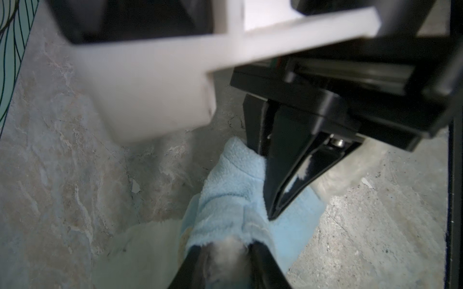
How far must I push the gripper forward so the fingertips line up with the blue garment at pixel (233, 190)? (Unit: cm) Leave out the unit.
1.8
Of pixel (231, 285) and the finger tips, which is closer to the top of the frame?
the finger tips
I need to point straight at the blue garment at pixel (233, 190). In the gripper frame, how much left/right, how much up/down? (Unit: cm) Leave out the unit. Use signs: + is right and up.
[0.4, 2.1]
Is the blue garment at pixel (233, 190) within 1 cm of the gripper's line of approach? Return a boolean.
false
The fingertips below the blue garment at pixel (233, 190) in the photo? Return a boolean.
true
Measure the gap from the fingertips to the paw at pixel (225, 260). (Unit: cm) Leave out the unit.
1.8
